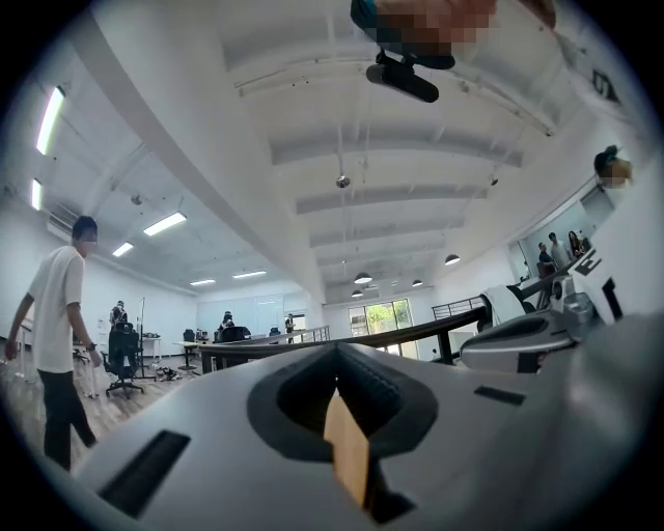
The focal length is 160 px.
Q1. Determine the additional camera distance of the surface at 350,219 over the surface at 274,135. (Unit: m)
A1. The surface at 350,219 sits 2.09 m further back.

Q2. Determine whether the surface at 271,280 or the surface at 355,214 is closer to the camera.
A2. The surface at 355,214 sits closer.

Q3. how far is it the surface at 271,280 to the surface at 355,214
(Unit: m)
A3. approx 3.91 m

